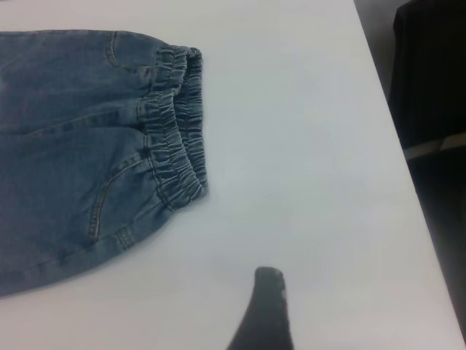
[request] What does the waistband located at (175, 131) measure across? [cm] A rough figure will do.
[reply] 7 cm.
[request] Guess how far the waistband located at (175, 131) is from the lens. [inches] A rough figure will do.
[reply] 20 in.
